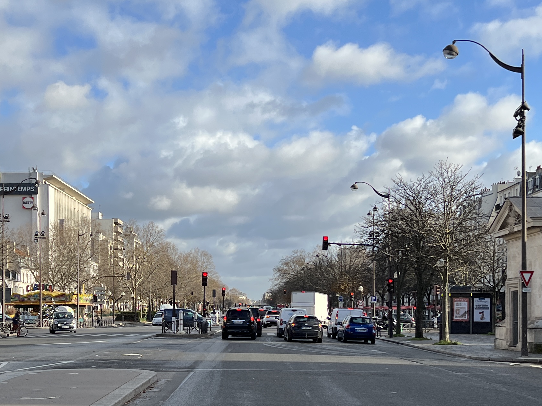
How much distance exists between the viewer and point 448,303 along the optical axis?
2225 inches

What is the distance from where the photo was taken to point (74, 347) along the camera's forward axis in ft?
113

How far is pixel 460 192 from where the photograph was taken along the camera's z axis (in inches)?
1925

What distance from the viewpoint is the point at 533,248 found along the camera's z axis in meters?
35.3

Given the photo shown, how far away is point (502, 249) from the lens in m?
78.8

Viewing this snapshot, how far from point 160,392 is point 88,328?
62.3m

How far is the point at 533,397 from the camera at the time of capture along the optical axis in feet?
52.7

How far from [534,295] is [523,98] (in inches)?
327

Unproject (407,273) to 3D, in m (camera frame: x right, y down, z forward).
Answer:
(8.82, 4.67, 54.27)

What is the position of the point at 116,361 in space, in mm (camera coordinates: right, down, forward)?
(-4672, 4798, 24408)

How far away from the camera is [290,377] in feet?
65.8

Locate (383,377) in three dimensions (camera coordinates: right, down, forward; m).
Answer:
(2.75, 4.33, 20.25)

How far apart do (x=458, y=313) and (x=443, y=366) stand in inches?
1362

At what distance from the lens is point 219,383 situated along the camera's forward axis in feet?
60.0

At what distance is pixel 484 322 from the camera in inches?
2349
